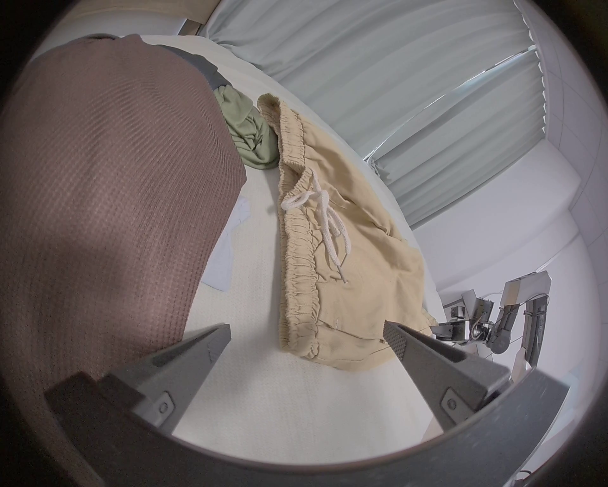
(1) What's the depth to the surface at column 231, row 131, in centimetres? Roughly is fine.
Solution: roughly 15 cm
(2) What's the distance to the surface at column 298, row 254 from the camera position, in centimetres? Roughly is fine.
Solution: roughly 14 cm
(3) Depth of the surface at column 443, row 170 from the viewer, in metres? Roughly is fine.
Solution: roughly 1.24 m
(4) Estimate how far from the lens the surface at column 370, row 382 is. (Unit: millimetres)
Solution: roughly 140 mm
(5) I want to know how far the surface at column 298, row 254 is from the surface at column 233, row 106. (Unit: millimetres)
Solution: roughly 181 mm
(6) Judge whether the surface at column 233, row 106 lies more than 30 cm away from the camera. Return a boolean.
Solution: false
